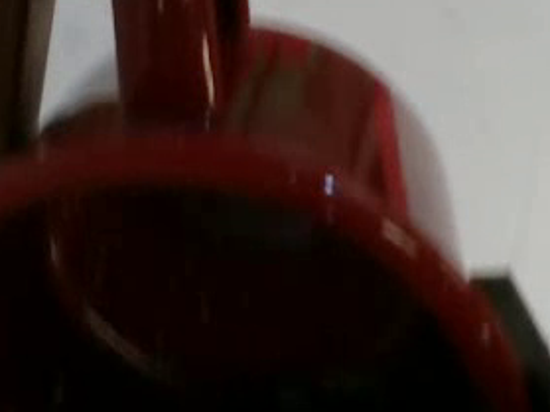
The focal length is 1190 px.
What's the z-distance of the spot at (367, 6) from the camera? No need to be exact.
55 centimeters
Please tell me the depth of the spot at (85, 60) as seen from the camera. No need to be exact.
50 centimeters
Say how far the spot at (403, 52) is from the spot at (503, 245). No need to be exact.
10 centimeters
Q: distance between the spot at (367, 6) and the spot at (476, 156)? No need to be exact.
9 centimeters
depth from camera for the spot at (403, 52)
No need to be exact.
54 centimeters
Could you tell me how far apart the spot at (85, 60) and the spot at (438, 22) really are? No need to be exact.
17 centimeters
Estimate the distance between the camera and the spot at (438, 22). No need to be exact.
55 centimeters
